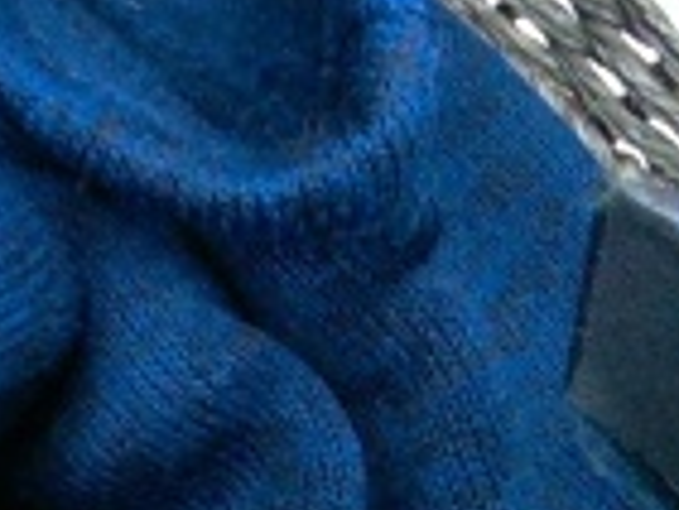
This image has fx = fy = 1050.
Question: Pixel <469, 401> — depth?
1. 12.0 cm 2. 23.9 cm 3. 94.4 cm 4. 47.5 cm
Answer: 1.

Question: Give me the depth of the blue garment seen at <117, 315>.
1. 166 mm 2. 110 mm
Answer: 2.

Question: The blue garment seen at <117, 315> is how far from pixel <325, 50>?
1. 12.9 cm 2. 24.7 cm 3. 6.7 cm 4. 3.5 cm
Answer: 4.

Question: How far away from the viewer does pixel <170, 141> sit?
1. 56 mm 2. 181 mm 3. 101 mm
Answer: 3.

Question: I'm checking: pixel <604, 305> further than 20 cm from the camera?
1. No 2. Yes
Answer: 1.

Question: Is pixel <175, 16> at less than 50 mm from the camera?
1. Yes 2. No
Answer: 2.

